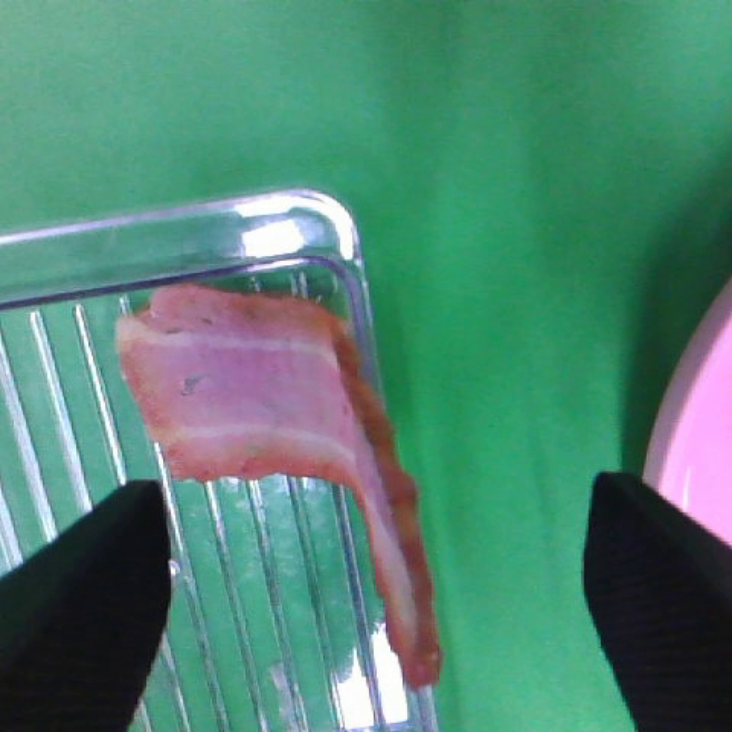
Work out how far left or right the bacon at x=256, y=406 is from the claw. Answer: About 0.028 m to the left.
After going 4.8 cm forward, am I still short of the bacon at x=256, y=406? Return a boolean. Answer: True
